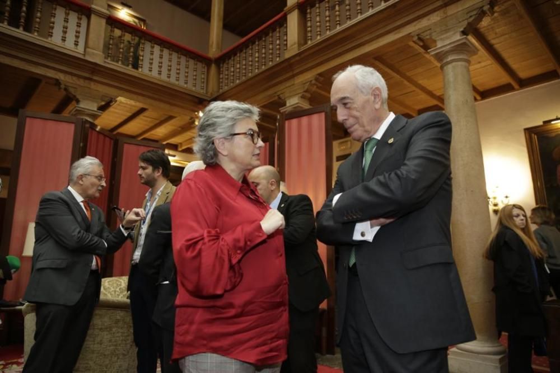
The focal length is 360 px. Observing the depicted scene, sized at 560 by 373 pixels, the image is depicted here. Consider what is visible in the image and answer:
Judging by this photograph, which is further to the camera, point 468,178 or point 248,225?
point 468,178

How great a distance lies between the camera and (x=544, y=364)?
12.8ft

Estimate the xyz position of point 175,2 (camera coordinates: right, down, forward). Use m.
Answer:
(-3.23, -5.66, 11.16)

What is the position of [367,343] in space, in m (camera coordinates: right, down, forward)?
(0.29, 0.52, 1.20)

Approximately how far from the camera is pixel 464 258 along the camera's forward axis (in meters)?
4.03

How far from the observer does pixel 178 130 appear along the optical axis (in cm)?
998

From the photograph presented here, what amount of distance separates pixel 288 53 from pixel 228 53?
2.34 meters

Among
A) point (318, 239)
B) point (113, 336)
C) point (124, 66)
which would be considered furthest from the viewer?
point (124, 66)

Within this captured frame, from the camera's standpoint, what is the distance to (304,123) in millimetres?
5453

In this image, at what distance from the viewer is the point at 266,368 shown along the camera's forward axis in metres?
1.27

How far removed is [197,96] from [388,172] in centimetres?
777

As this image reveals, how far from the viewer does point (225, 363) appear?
1.11 meters

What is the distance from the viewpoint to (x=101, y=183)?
2.68 meters

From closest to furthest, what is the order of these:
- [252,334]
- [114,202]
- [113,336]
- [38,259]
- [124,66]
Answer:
[252,334]
[38,259]
[113,336]
[114,202]
[124,66]

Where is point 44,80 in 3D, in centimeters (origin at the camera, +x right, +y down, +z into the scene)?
(-433, -196, 667)

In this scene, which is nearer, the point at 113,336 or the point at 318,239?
the point at 318,239

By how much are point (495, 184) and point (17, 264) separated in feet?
25.6

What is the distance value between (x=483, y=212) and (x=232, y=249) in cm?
380

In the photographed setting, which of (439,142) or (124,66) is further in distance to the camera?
(124,66)

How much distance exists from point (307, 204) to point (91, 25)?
22.2 ft

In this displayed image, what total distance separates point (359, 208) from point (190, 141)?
32.7 ft

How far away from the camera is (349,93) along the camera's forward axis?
1.43 m

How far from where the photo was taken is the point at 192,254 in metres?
1.06
